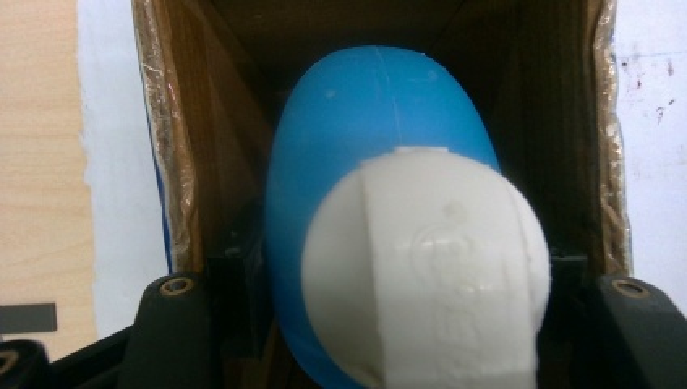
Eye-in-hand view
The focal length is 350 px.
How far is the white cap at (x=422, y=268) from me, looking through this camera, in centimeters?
About 5.4 cm.
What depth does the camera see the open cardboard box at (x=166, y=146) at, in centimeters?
About 7.5 cm.
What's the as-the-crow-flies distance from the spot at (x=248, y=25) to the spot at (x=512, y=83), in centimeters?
About 9.2 cm.
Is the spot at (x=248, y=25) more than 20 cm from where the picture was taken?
No.
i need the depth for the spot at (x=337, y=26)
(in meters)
About 0.139 m.
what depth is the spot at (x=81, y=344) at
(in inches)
About 10.0 in.
